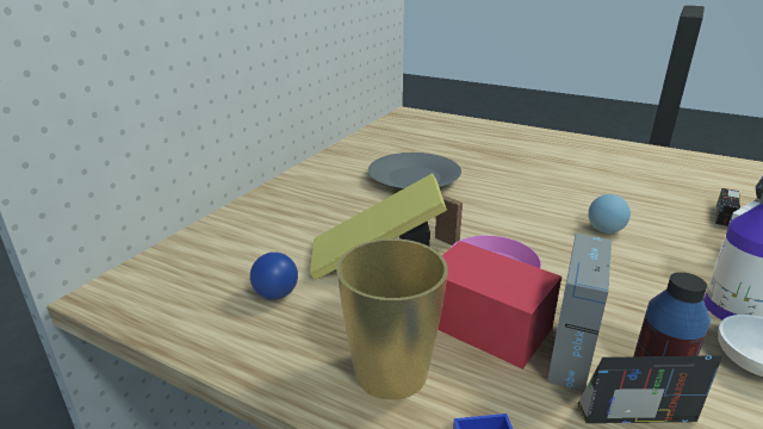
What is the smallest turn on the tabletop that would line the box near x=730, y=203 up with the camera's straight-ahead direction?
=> 30 degrees.
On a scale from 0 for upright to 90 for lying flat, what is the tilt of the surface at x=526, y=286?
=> 90 degrees.
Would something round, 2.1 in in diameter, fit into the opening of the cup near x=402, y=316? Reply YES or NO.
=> YES.
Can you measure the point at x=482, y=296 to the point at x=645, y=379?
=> 6.3 in.
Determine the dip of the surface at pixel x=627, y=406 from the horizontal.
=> 90 degrees.
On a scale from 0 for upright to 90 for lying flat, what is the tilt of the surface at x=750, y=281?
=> 0 degrees.
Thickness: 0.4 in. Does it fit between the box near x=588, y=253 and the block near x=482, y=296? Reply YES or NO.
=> NO.
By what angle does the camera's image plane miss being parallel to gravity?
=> 28 degrees.
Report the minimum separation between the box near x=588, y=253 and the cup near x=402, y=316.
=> 4.1 in.
